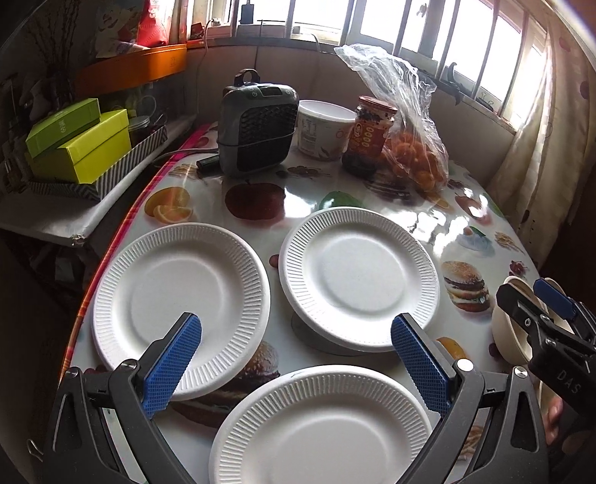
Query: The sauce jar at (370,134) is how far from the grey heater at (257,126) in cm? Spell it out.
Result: seventeen centimetres
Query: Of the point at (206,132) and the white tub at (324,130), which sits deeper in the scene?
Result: the point at (206,132)
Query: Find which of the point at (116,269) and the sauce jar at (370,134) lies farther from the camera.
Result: the sauce jar at (370,134)
